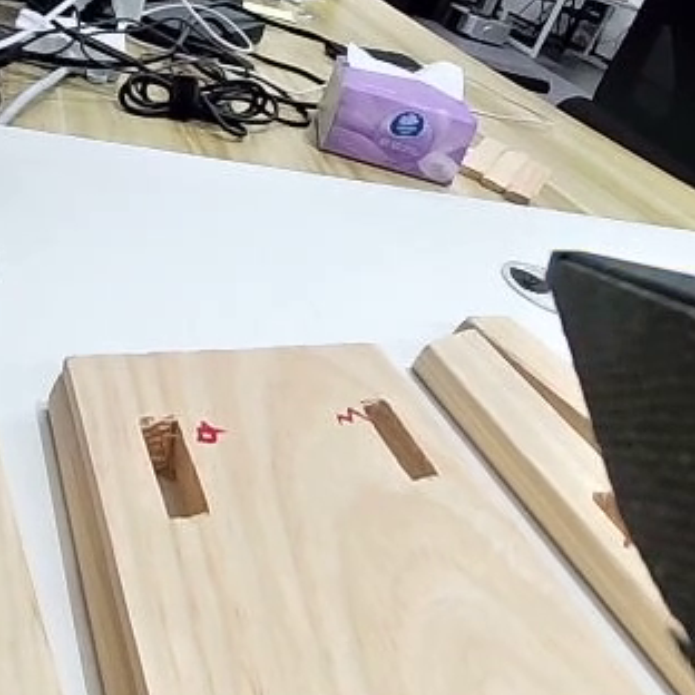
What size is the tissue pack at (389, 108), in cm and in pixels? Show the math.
True size: about 13.4 cm
Opposite edges: (326, 90), (474, 133)
Size in the image = sqrt((474 - 326)^2 + (133 - 90)^2) = 154 px
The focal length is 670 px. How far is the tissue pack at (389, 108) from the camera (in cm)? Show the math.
Distance from the camera = focal length * true size / size in the image = 670 * 13.4 / 154 = 58.3 cm
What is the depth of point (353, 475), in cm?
23.7
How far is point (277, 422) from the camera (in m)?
0.247
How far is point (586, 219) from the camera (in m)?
0.647
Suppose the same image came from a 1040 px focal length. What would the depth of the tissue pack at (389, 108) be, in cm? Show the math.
Distance from the camera = focal length * true size / size in the image = 1040 * 13.4 / 154 = 90.5 cm
